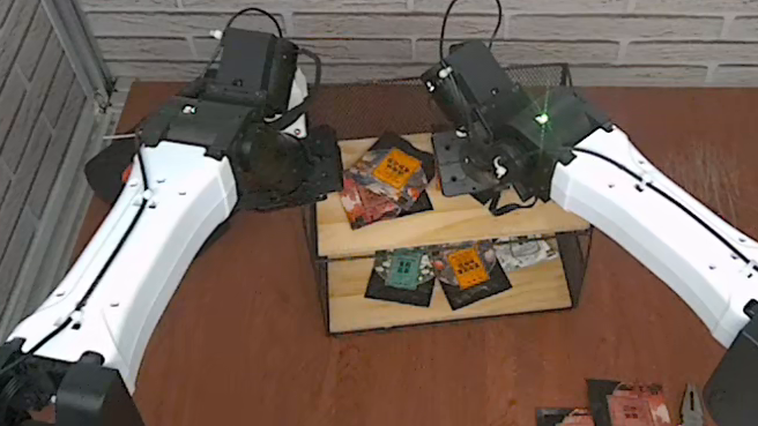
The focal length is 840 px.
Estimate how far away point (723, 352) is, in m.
0.58
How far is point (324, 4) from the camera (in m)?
1.16
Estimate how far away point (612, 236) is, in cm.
63.9
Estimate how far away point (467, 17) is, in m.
1.17
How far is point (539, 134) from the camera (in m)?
0.65
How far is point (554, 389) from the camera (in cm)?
94.0
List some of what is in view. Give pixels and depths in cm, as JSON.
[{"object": "orange tea bag lower shelf", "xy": [468, 273], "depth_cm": 100.3}, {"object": "silver tea bag lower shelf", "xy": [518, 252], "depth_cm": 102.6}, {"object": "black wire wooden shelf", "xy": [391, 249], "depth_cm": 86.3}]
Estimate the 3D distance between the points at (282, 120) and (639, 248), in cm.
33.7
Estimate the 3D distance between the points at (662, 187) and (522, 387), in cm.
41.4
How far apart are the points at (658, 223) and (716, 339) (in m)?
0.09
